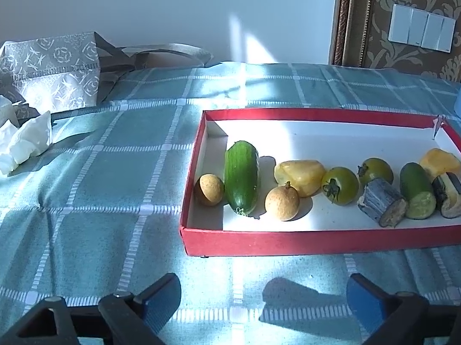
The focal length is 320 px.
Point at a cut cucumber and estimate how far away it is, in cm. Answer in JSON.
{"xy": [416, 190], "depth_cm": 26.6}
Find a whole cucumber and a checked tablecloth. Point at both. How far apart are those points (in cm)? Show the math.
Whole cucumber: pixel (240, 177), depth ≈ 27.1 cm
Checked tablecloth: pixel (103, 195), depth ≈ 29.1 cm
Offset in the image plane ≈ 14.2 cm
Depth offset = 29.1 − 27.1 = 2.0 cm
Distance = √(offset in the image plane² + depth offset²) = √(14.2² + 2.0²) = 14.3 cm
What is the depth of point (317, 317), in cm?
21.4
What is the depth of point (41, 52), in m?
0.354
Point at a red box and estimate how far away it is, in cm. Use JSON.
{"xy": [342, 241], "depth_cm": 23.7}
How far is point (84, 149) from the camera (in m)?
0.348
